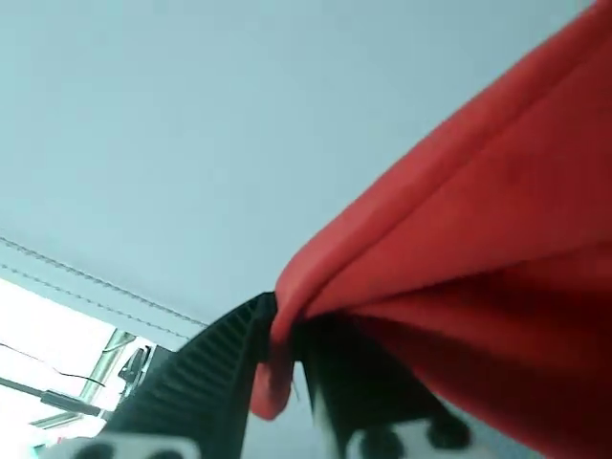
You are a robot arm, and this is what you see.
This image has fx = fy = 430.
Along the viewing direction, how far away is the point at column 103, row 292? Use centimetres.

I'd estimate 61.1cm.

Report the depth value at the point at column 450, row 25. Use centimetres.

That's 44.4cm.

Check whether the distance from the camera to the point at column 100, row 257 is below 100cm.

Yes

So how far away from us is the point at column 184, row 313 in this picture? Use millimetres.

Roughly 643mm from the viewpoint.

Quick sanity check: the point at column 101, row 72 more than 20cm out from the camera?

Yes

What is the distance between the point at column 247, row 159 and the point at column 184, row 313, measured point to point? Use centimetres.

The distance is about 26.7cm.

